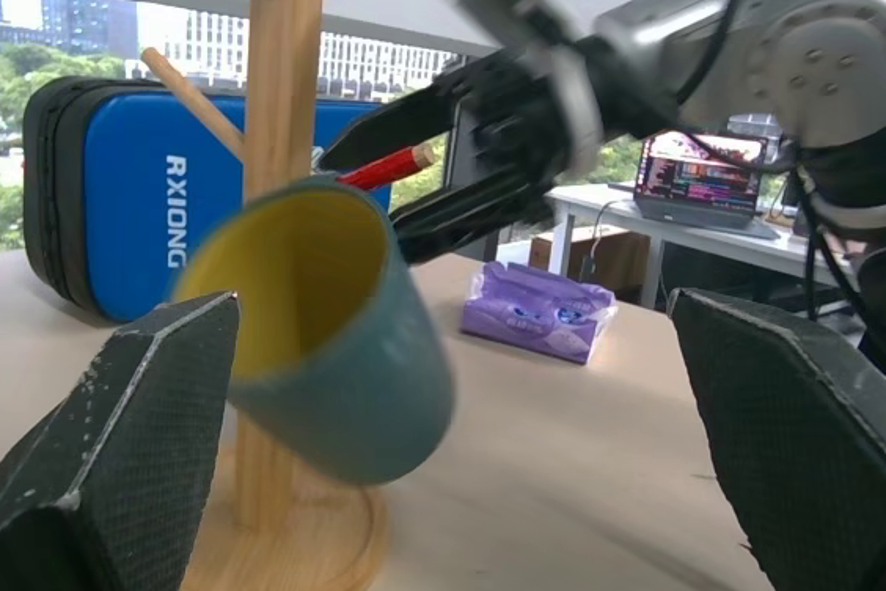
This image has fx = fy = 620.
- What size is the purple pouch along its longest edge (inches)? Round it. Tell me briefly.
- Probably 5 inches.
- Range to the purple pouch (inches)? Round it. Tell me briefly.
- Roughly 22 inches.
